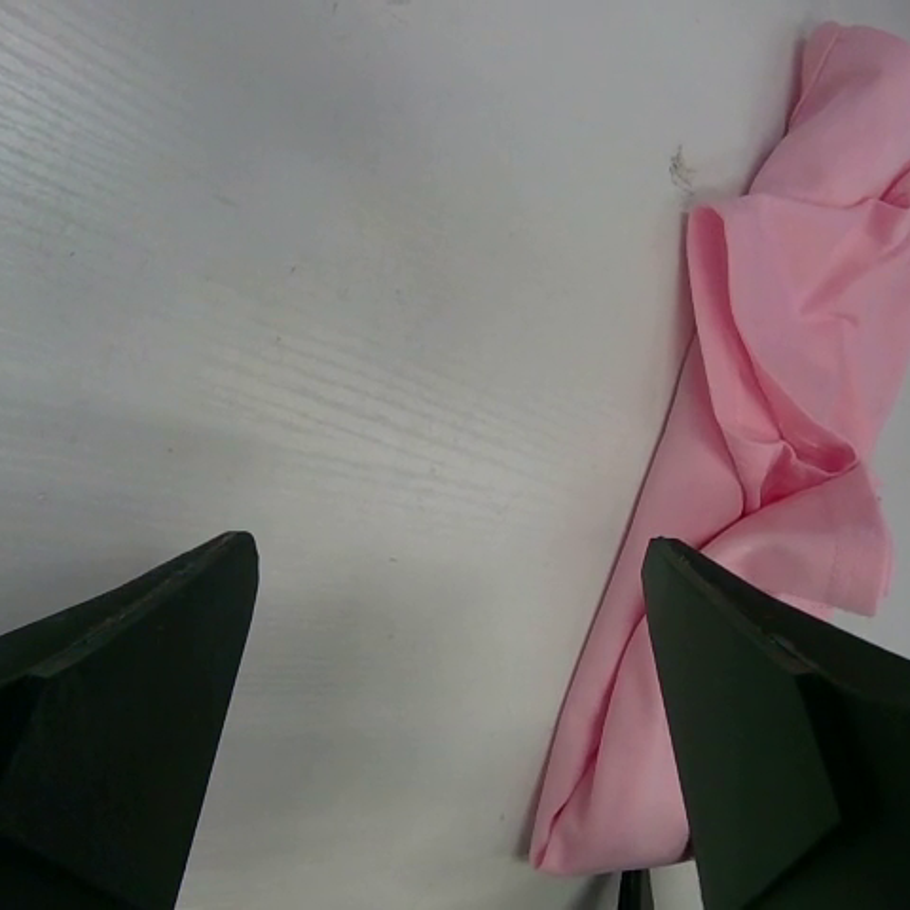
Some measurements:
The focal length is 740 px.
the pink cloth at pixel 819,270 side relative to gripper (left/right)	Right
end effector to the pink cloth at pixel 819,270 axial	0.193 m
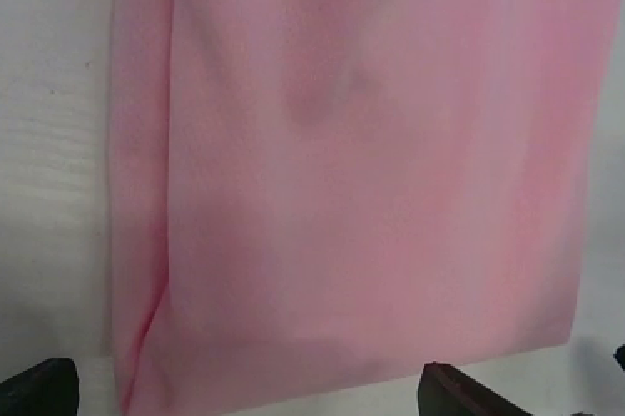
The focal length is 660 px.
the pink cloth at pixel 360,72 side relative to gripper (left/right)	Right
end effector to the pink cloth at pixel 360,72 axial	0.056 m
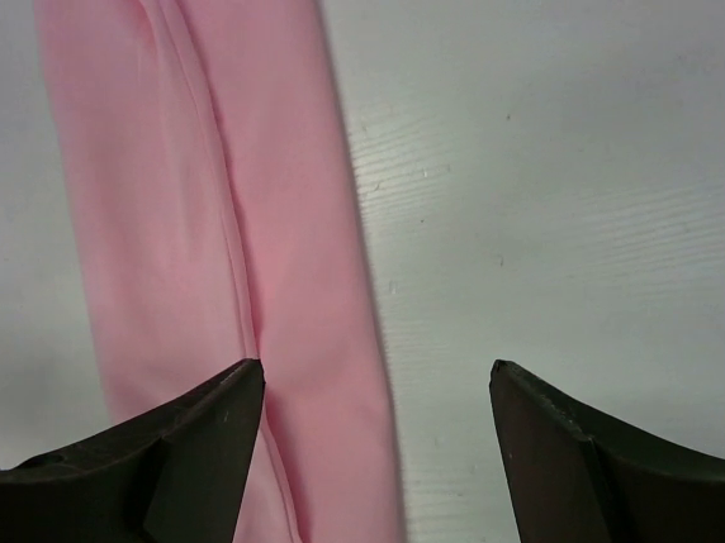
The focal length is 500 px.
the pink cloth at pixel 203,144 side relative to gripper (left/right)	Left
end effector to the pink cloth at pixel 203,144 axial	0.160 m
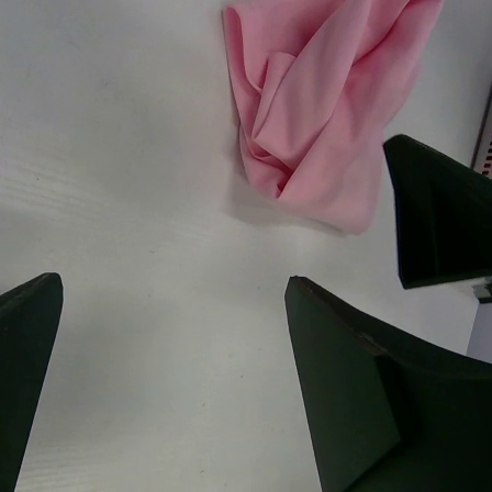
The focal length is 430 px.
the pink cloth at pixel 325,49 side relative to gripper (left/right)	Right
end effector to the pink cloth at pixel 325,49 axial	0.157 m
